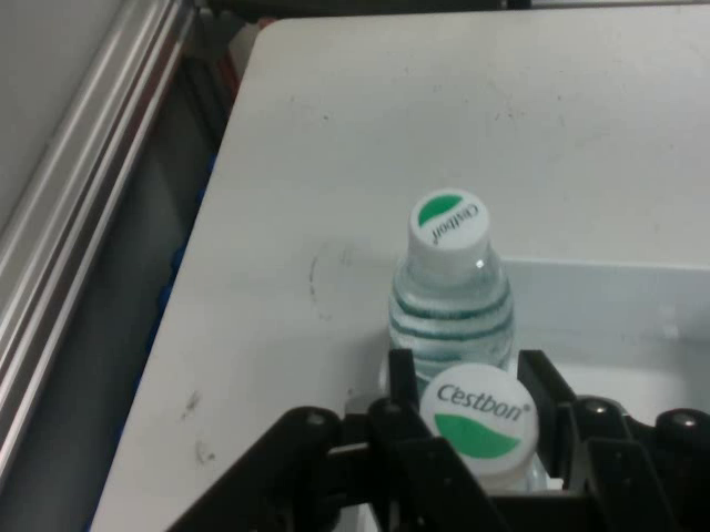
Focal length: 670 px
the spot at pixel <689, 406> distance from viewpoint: 398 mm
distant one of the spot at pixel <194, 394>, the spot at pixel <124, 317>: the spot at pixel <124, 317>
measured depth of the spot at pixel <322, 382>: 441 mm
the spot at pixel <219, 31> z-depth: 854 mm
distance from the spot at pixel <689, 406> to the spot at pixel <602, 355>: 55 mm
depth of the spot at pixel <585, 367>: 421 mm
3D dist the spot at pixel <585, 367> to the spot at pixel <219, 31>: 645 mm
